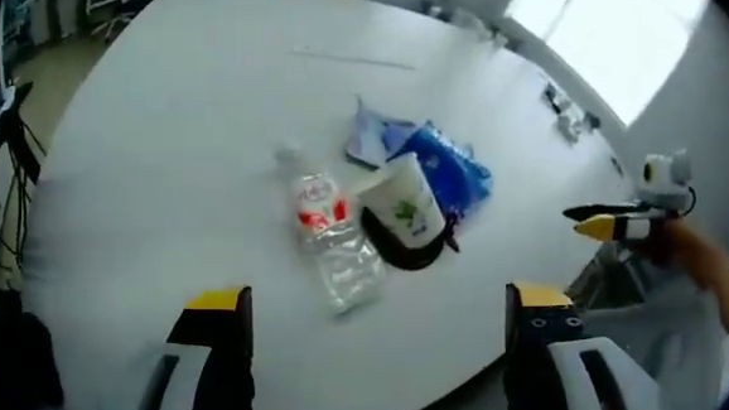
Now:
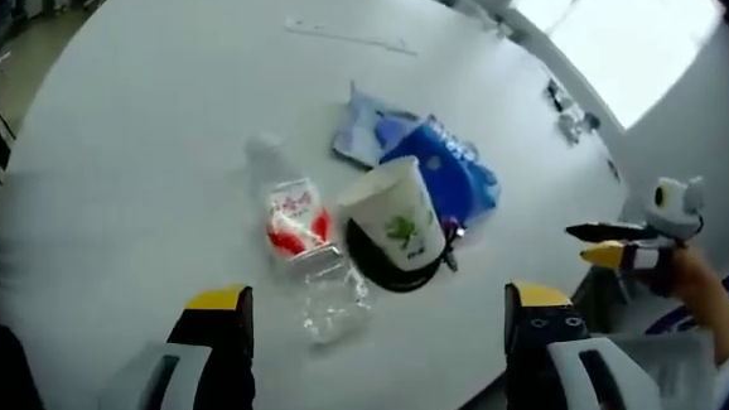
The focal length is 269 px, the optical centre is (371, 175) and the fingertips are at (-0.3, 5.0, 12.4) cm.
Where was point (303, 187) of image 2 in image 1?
[324, 179]
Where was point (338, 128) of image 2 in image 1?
[348, 137]
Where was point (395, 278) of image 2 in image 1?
[404, 257]
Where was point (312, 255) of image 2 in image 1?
[333, 235]
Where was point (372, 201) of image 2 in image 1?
[381, 188]
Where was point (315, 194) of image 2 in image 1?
[334, 185]
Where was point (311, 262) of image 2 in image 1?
[333, 241]
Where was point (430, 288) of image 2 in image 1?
[436, 266]
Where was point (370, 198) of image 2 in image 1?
[379, 186]
